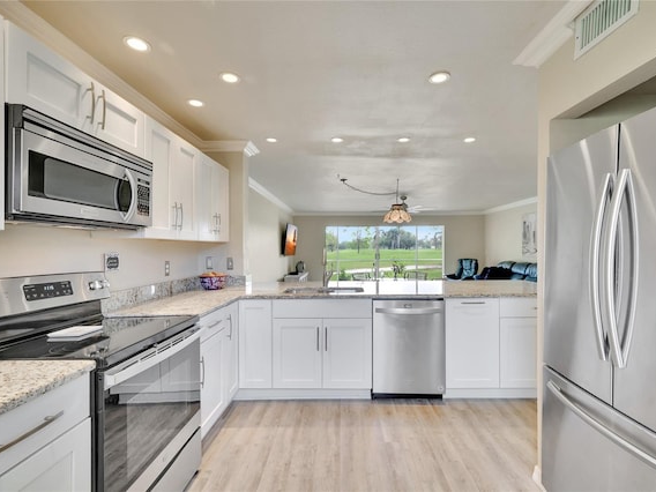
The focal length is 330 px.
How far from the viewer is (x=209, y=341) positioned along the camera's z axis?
231 centimetres

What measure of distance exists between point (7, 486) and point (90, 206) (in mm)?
1120

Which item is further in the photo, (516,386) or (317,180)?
(317,180)

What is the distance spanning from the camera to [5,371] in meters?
1.12

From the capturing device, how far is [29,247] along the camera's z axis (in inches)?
65.5

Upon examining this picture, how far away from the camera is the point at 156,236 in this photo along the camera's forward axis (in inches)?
89.0

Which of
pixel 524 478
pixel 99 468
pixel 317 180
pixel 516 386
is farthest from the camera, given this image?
pixel 317 180

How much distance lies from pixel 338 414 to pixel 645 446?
1.99m

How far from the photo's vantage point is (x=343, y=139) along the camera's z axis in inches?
130

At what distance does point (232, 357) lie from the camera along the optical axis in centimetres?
276

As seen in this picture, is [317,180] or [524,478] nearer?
[524,478]

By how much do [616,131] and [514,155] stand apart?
9.97 feet

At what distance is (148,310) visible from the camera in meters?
2.23

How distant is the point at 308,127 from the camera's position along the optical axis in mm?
2996

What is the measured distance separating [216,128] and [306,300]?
176 centimetres

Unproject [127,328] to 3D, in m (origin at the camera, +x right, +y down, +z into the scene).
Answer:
(-1.00, 0.42, 1.72)

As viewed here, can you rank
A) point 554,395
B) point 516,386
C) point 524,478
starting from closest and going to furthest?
point 554,395 → point 524,478 → point 516,386

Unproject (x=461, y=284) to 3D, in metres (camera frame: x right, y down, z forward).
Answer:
(1.42, 0.41, 3.50)

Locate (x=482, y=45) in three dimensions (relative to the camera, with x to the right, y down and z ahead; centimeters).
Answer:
(83, -107, 176)

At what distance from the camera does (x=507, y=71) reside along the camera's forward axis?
201 centimetres

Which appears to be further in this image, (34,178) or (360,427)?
(360,427)

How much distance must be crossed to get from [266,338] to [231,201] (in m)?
1.49

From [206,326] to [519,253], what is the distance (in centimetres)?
790
